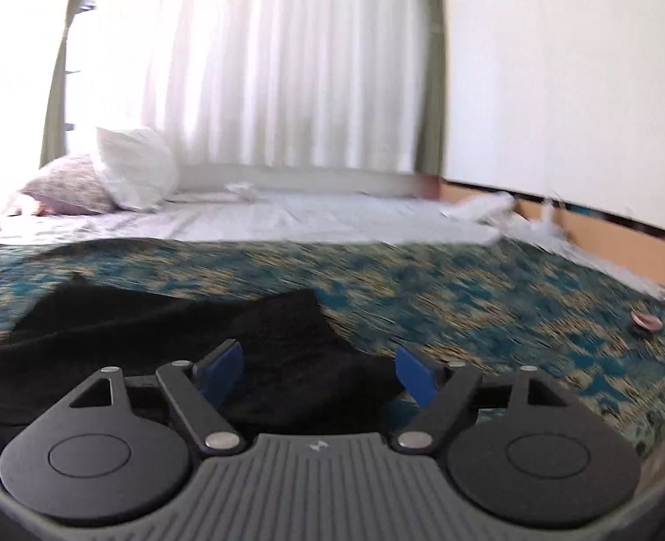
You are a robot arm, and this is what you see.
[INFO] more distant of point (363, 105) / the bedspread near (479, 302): point (363, 105)
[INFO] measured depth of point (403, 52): 5.4 feet
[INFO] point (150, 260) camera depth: 1.6 feet
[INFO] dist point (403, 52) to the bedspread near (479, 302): 6.0 feet
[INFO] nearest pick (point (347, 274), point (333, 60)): point (347, 274)
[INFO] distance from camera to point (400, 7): 5.1 feet
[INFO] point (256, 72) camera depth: 5.0 feet
